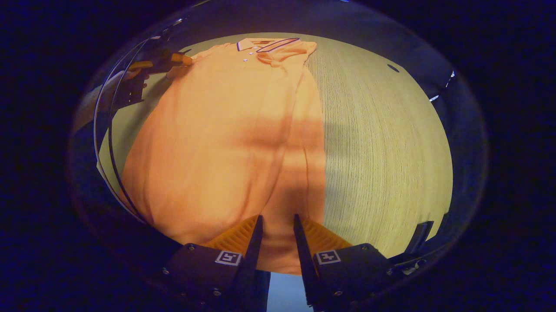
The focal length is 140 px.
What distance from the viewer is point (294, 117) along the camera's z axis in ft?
0.56

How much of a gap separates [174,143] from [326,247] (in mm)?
232

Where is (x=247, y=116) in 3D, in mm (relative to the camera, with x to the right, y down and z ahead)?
(-41, -65, 174)

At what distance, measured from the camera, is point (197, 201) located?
143mm

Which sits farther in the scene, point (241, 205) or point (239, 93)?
point (239, 93)

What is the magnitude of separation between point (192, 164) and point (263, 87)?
163 millimetres

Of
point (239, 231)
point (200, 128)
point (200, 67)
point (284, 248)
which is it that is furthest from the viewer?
point (200, 67)

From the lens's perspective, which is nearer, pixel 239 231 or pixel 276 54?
pixel 239 231

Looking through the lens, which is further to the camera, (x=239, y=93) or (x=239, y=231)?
(x=239, y=93)

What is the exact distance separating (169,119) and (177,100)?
4.8 cm

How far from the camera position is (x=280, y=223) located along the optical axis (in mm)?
140

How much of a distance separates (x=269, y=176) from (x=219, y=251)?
0.10 metres

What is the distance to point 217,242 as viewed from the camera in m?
0.09

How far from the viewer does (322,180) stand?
0.15m

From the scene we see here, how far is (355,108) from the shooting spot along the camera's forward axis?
0.18 meters

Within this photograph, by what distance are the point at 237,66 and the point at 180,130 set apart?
18.2 centimetres

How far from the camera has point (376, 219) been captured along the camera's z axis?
0.445 feet

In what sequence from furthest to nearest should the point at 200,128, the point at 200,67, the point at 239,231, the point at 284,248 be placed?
the point at 200,67, the point at 200,128, the point at 284,248, the point at 239,231

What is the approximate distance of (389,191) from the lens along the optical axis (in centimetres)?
14.6

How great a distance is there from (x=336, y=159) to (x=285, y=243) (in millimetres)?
130

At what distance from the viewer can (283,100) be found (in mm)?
178

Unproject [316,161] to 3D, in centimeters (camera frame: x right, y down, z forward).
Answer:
(4.4, 0.3, 15.8)

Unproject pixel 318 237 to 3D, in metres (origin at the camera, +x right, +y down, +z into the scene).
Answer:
(0.034, 0.075, 0.098)
